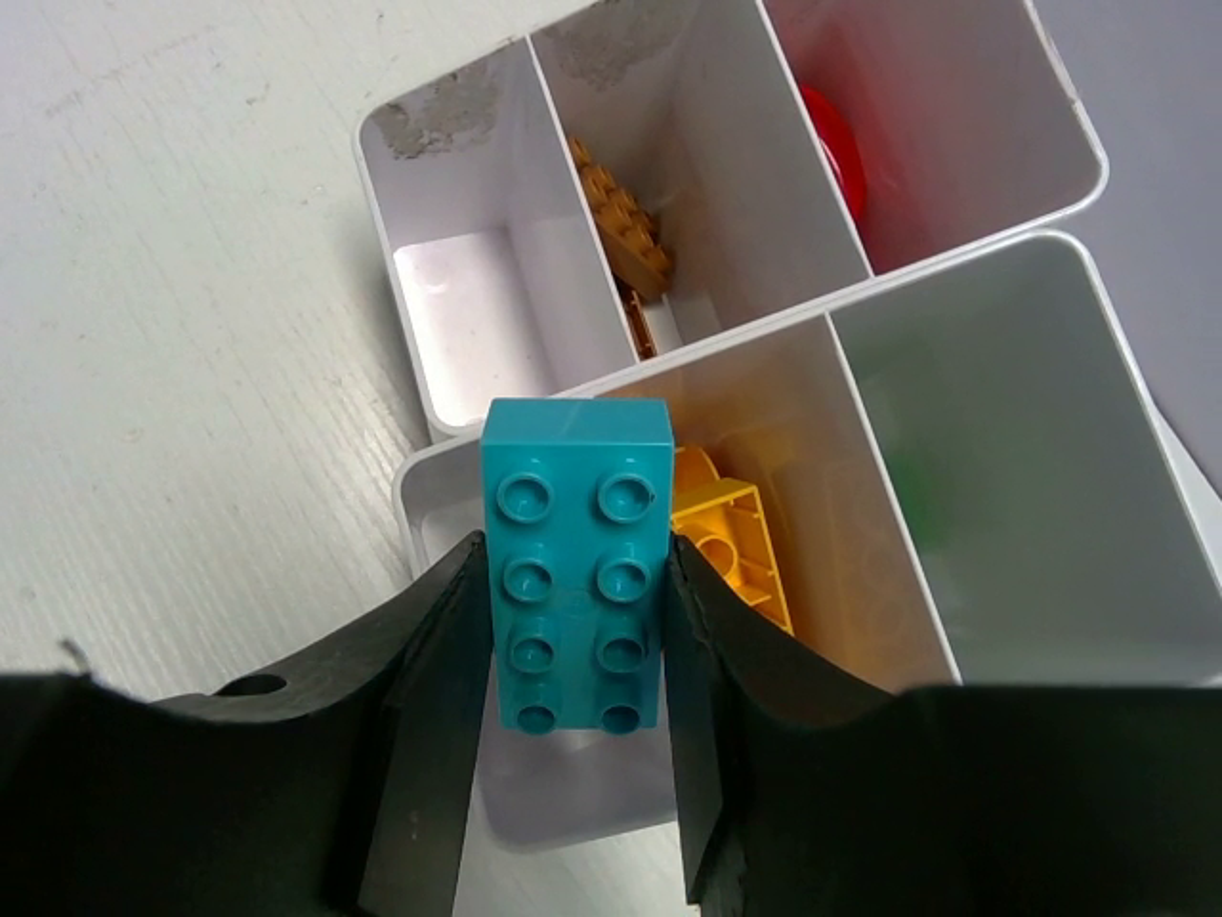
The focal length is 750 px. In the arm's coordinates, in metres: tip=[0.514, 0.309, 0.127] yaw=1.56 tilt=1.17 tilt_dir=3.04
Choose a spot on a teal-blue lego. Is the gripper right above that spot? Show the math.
Teal-blue lego: at (579, 472)
Where the gripper would land: (579, 553)
Error right in the image ~ -0.005 m
Error up in the image ~ 0.009 m
Image right, in the arm's axes = (cos(yaw), sin(yaw)) = (cos(1.56), sin(1.56)) = (0.011, 1.000)
Image up, in the arm's axes = (-sin(yaw), cos(yaw)) = (-1.000, 0.011)
Move = error right * image right + error up * image up = -0.005 * (0.011, 1.000) + 0.009 * (-1.000, 0.011) = (-0.009, -0.005) m
New position = tip + move = (0.514, 0.309) + (-0.009, -0.005) = (0.505, 0.304) m
Length of the move = sqrt((-0.009)**2 + (-0.005)**2) = 0.010 m
Lined up (within 0.02 m)? 0.010 < 0.02, so yes
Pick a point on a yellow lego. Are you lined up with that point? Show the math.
Yellow lego: at (718, 514)
Where the gripper would land: (579, 553)
Error right in the image ~ 0.042 m
Error up in the image ~ 0.016 m
Image right, in the arm's axes = (cos(yaw), sin(yaw)) = (cos(1.56), sin(1.56)) = (0.011, 1.000)
Image up, in the arm's axes = (-sin(yaw), cos(yaw)) = (-1.000, 0.011)
Move = error right * image right + error up * image up = 0.042 * (0.011, 1.000) + 0.016 * (-1.000, 0.011) = (-0.016, 0.042) m
New position = tip + move = (0.514, 0.309) + (-0.016, 0.042) = (0.498, 0.351) m
Length of the move = sqrt((-0.016)**2 + 0.042**2) = 0.045 m
Lined up (within 0.02 m)? 0.045 >= 0.02, so no
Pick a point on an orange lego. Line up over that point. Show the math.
Orange lego: at (638, 258)
Where the gripper would land: (579, 553)
Error right in the image ~ 0.029 m
Error up in the image ~ 0.108 m
Image right, in the arm's axes = (cos(yaw), sin(yaw)) = (cos(1.56), sin(1.56)) = (0.011, 1.000)
Image up, in the arm's axes = (-sin(yaw), cos(yaw)) = (-1.000, 0.011)
Move = error right * image right + error up * image up = 0.029 * (0.011, 1.000) + 0.108 * (-1.000, 0.011) = (-0.108, 0.030) m
New position = tip + move = (0.514, 0.309) + (-0.108, 0.030) = (0.406, 0.339) m
Length of the move = sqrt((-0.108)**2 + 0.030**2) = 0.112 m
Lined up before moving (within 0.02 m)? 0.112 >= 0.02, so no
